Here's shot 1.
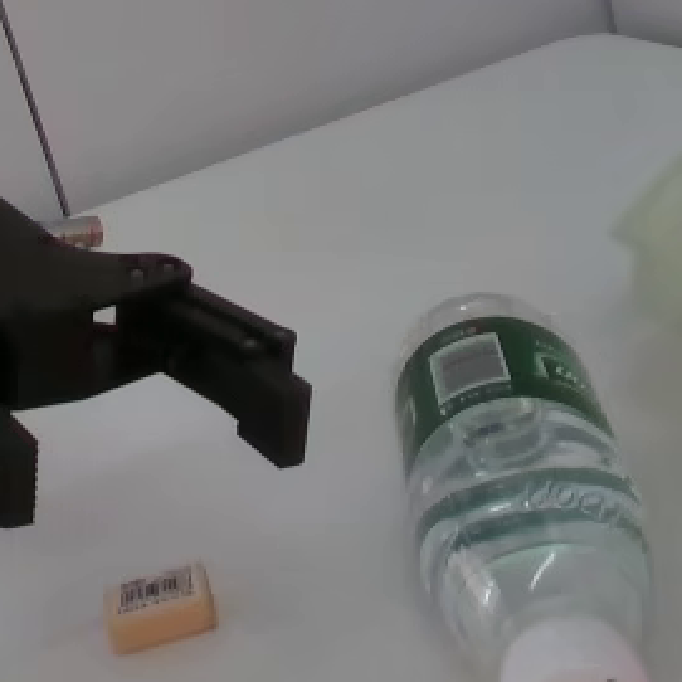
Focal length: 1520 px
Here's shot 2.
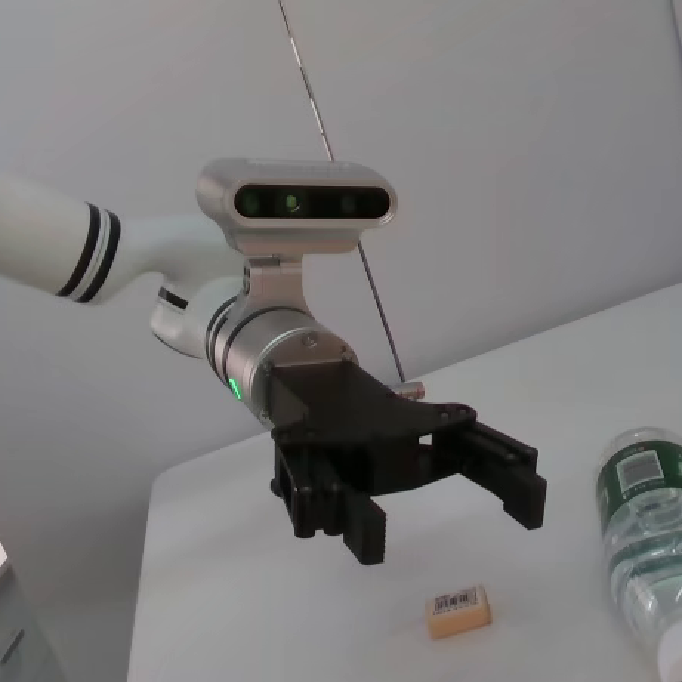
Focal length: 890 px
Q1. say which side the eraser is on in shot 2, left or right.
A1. right

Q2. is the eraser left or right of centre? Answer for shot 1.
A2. left

